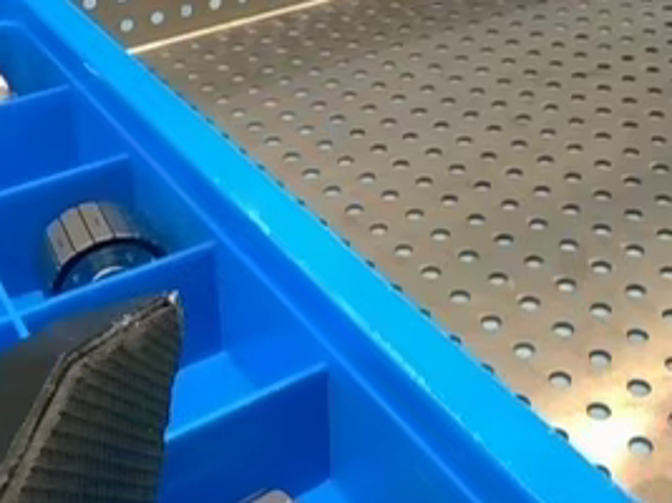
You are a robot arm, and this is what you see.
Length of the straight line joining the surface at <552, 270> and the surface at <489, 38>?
17.6 centimeters.
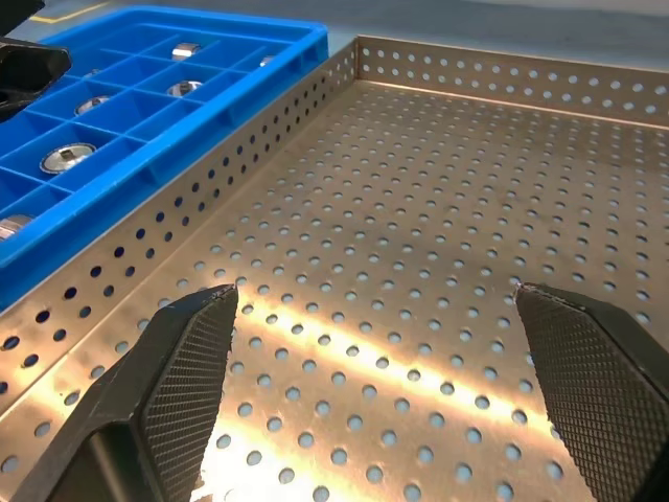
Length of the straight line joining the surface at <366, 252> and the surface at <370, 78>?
24.6 centimeters.
